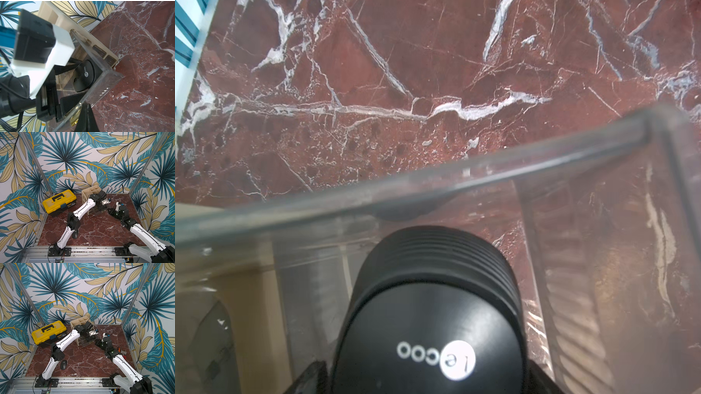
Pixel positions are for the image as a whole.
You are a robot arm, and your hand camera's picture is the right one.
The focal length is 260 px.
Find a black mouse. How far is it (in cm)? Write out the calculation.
Pixel: (432, 300)
Endpoints: (337, 341), (526, 341)
Apparent size = 526 - 337 = 189 px
Actual size: about 5.8 cm
Distance from the camera = focal length * actual size / apparent size = 260 * 5.8 / 189 = 8.0 cm
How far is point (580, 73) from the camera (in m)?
0.244
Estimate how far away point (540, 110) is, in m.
0.249
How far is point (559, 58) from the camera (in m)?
0.248
